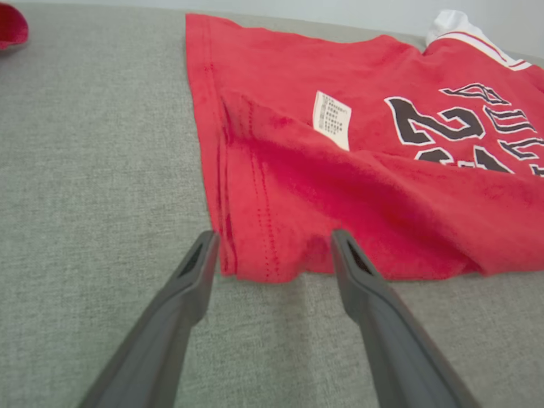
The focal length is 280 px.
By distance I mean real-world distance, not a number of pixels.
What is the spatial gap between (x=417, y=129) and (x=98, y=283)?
0.21m

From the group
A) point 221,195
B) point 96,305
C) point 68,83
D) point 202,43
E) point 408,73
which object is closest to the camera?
point 96,305

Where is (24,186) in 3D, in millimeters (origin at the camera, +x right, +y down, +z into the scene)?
(-114, -8, 123)

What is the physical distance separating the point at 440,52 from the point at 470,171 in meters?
0.17

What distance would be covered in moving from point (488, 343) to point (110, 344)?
16.4 cm

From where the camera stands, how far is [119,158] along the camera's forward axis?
0.461 ft

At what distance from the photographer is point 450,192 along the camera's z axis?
0.16 metres

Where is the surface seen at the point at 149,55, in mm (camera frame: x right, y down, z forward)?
(-94, -113, 206)

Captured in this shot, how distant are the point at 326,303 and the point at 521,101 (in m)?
0.29

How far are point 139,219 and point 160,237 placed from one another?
0.54 inches

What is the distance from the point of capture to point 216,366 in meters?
0.10

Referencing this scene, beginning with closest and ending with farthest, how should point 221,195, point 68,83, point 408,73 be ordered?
1. point 221,195
2. point 68,83
3. point 408,73

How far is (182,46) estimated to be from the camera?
8.70 inches

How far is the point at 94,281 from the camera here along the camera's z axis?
107 mm

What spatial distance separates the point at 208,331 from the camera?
106 millimetres

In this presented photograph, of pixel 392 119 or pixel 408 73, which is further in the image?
pixel 408 73

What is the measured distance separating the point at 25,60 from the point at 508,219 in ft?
1.08

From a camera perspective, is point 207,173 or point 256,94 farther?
point 256,94

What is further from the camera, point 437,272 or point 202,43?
point 202,43

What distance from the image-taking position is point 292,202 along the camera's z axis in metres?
0.14

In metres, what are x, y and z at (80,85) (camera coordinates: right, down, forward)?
(-0.123, -0.076, 0.172)

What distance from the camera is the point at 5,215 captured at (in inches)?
4.51

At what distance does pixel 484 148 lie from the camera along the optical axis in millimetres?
200
